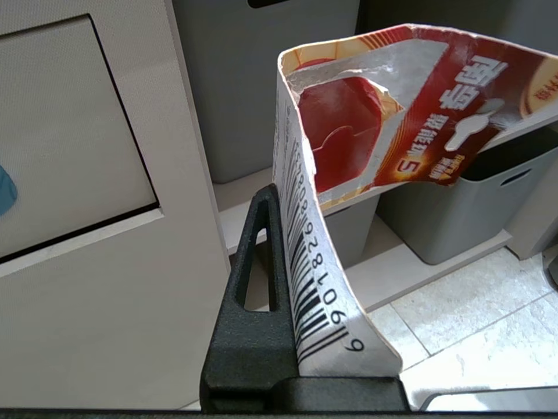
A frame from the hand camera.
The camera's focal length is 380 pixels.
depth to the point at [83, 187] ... 13.5 in.
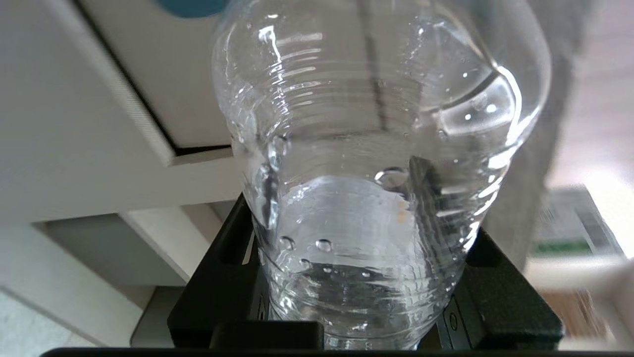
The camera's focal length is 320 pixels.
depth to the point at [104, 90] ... 10.1 in.
